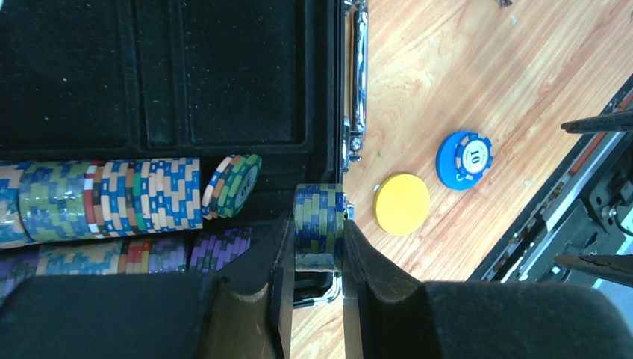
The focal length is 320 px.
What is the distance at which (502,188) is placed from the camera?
11.78 inches

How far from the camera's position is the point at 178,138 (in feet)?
0.617

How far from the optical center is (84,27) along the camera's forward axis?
0.168 meters

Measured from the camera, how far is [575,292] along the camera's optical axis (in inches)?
1.30

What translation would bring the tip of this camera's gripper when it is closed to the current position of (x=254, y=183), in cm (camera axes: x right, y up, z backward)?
(-4.2, 1.8, -5.2)

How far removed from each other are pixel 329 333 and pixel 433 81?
21.7cm

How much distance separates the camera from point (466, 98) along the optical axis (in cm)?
26.9

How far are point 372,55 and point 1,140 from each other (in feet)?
0.736

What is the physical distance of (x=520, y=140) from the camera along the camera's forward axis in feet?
0.977

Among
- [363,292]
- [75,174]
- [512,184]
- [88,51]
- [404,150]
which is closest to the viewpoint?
[363,292]

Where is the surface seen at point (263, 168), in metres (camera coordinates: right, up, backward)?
(-0.038, 0.009, -0.208)

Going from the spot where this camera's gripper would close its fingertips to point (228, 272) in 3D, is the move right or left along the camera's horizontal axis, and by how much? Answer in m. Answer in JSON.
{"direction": "left", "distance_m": 0.023}

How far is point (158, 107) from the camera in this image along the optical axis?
0.186m

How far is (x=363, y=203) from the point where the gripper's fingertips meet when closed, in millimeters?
107

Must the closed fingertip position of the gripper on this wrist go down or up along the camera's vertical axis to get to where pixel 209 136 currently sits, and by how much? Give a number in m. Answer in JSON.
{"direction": "up", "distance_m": 0.047}

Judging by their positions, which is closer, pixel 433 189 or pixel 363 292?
pixel 363 292

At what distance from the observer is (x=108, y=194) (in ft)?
0.490

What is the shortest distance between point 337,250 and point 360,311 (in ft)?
0.186

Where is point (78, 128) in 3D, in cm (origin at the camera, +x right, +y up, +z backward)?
(-13.3, 3.0, -17.3)

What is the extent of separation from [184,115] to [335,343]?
0.207 metres

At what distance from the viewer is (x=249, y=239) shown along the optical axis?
188 mm

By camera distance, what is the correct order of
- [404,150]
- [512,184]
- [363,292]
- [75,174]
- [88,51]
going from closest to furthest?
[363,292], [75,174], [88,51], [404,150], [512,184]

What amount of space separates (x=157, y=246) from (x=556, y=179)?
1.197 ft

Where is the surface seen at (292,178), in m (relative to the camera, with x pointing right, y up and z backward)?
(-0.020, 0.003, -0.216)

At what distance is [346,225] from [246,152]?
8.8cm

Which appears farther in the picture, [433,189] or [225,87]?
[433,189]
